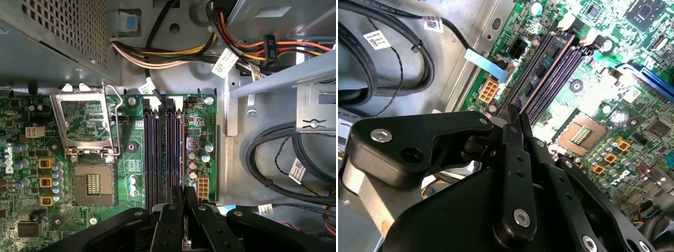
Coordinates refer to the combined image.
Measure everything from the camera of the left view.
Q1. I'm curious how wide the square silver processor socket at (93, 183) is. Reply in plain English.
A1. My estimate is 0.040 metres.

